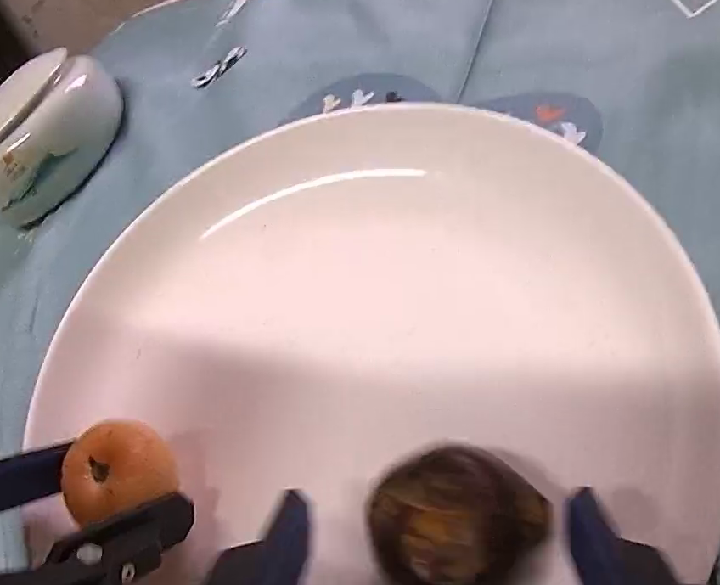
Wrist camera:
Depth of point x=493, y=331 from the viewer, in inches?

6.7 in

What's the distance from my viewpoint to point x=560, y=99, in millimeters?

226 mm

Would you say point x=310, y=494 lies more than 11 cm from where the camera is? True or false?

true

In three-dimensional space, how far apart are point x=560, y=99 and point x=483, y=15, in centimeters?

9.7 cm

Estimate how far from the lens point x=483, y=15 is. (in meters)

0.281 m

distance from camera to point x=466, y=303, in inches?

7.1 in

